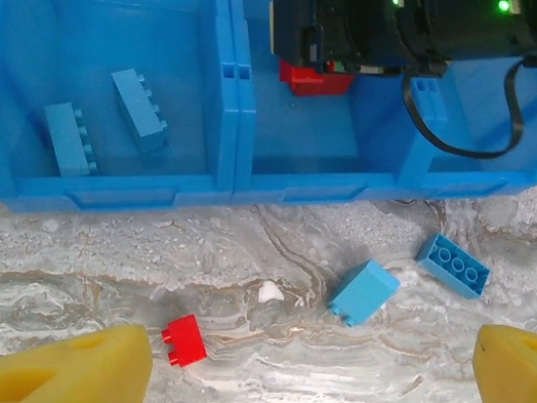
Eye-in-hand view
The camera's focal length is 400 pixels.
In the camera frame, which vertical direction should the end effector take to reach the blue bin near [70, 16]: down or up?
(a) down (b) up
(b) up
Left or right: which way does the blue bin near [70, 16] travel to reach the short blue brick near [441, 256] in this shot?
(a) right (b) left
(a) right
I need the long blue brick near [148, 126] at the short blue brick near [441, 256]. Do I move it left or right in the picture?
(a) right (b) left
(a) right
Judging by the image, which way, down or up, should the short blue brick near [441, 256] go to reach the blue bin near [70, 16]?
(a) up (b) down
(a) up
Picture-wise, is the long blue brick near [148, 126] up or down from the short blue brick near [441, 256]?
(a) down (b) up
(b) up
